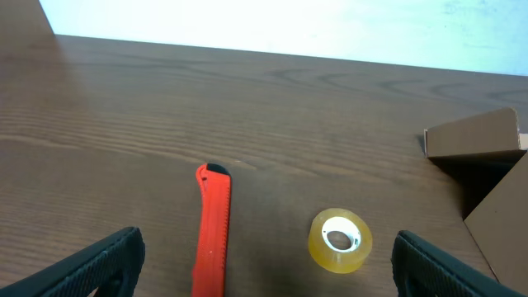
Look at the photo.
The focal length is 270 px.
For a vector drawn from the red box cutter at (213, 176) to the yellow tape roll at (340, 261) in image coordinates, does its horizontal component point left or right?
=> right
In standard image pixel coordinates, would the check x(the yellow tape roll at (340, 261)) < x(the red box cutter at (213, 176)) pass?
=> no
